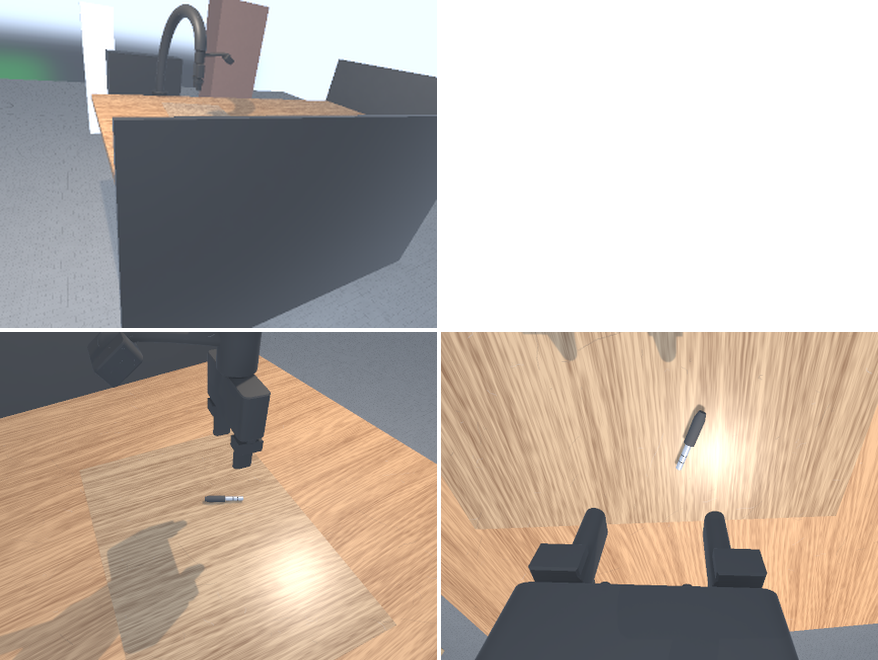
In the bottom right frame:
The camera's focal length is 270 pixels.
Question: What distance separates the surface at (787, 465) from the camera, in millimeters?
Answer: 283mm

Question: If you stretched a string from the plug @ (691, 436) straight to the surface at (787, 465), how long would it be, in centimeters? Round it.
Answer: 11cm

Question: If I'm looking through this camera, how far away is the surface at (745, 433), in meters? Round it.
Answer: 0.26m

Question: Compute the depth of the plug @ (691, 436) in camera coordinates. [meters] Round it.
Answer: 0.26m

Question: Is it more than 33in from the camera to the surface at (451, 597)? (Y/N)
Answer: N

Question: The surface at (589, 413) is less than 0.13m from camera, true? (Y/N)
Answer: N

